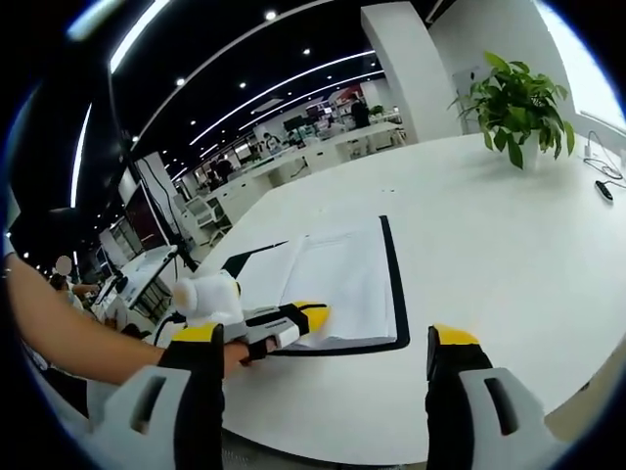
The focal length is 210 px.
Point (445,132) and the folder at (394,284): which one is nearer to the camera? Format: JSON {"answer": "folder at (394,284)"}
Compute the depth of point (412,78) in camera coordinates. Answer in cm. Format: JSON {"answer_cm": 183}
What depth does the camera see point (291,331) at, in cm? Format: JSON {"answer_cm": 22}
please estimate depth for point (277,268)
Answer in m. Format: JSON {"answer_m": 0.44}
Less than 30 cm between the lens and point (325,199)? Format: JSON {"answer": false}
